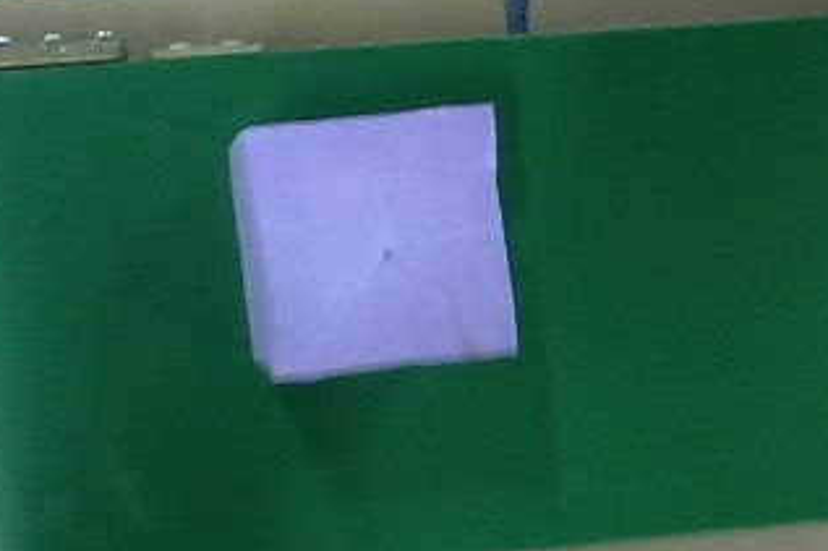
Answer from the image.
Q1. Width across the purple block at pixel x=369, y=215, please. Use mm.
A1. 69

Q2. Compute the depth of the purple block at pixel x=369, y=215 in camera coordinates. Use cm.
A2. 31.7

